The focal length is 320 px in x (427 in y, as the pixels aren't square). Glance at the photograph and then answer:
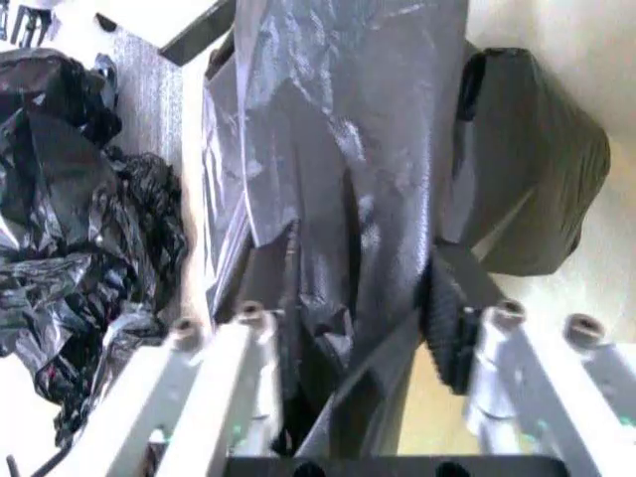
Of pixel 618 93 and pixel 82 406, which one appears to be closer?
pixel 618 93

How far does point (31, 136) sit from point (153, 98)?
0.272 meters

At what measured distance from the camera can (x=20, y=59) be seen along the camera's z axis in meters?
0.629

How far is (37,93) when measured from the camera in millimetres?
626

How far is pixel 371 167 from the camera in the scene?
0.348 feet

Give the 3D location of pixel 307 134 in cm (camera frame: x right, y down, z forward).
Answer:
(-0.3, -2.8, 11.1)

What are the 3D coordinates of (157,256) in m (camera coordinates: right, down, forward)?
(-0.314, 0.022, 0.642)

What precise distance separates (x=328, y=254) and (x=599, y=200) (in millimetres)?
325

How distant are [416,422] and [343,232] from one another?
0.335 meters

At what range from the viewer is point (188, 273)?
0.675 meters

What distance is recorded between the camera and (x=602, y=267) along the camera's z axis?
0.971 ft

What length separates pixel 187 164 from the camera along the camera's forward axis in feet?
2.308

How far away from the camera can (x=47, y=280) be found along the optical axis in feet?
2.030

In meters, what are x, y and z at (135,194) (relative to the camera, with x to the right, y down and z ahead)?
(-0.359, -0.073, 0.645)

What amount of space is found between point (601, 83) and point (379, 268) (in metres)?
0.343

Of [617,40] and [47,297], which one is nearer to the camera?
[617,40]

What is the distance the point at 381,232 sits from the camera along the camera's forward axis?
106 millimetres

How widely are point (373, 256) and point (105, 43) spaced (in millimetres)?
1171

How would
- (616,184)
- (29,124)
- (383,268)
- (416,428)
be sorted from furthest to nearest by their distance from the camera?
(29,124) → (416,428) → (616,184) → (383,268)

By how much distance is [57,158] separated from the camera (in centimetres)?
61.5

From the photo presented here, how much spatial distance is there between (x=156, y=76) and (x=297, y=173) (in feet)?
2.789

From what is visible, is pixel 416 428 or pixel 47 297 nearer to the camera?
pixel 416 428

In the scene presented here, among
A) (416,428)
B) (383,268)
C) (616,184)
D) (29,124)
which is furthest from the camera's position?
(29,124)
